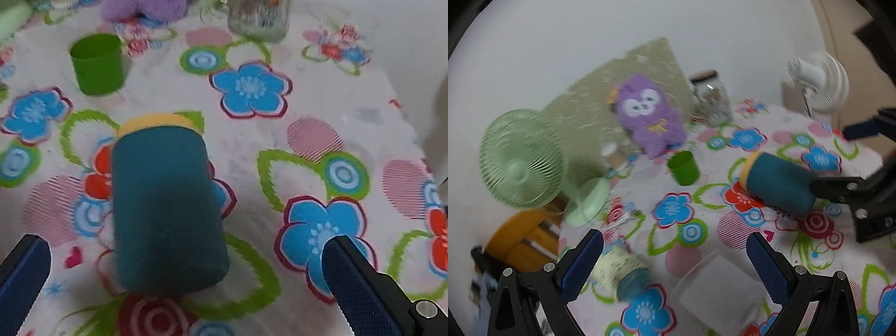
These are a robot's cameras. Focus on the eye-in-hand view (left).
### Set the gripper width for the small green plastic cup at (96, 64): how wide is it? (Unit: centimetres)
approximately 4.9 centimetres

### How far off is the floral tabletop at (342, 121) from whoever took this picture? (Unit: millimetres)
approximately 291 millimetres

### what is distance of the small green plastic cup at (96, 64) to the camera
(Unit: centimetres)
approximately 29.0 centimetres

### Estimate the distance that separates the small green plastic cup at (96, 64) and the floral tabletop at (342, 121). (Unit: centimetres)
approximately 23.9 centimetres

